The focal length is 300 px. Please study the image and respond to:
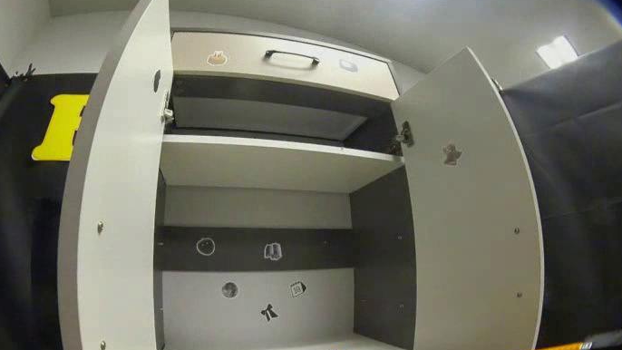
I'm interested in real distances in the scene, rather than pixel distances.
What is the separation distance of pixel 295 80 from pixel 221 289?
55.8 centimetres

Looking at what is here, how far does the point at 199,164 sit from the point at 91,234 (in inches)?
16.76

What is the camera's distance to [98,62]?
3.120 ft

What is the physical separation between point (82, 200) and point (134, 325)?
19.0 cm

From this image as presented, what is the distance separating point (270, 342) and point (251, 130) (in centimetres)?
64.0

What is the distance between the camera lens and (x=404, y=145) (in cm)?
60.4

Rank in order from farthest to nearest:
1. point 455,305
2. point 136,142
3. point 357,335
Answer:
point 357,335 → point 455,305 → point 136,142

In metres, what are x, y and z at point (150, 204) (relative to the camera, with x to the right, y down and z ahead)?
(-0.223, 0.041, 0.357)

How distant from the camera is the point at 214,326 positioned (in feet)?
1.833

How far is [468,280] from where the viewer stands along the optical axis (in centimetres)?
39.0

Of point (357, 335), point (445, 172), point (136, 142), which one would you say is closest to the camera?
point (136, 142)

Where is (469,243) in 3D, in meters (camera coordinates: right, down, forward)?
(0.261, 0.110, 0.409)

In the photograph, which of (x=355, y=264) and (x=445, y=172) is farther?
(x=355, y=264)

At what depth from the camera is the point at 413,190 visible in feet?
1.849

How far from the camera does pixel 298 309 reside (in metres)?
0.648

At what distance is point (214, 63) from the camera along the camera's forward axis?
0.537m

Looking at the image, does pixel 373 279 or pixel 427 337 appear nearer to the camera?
pixel 427 337

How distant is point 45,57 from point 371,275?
1630 millimetres

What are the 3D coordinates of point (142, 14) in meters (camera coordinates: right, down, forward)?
(-0.153, -0.196, 0.215)

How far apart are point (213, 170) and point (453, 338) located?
1.964 feet

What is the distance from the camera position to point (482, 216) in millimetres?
394

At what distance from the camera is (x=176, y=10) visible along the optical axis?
139.1cm

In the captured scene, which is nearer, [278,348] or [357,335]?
[278,348]
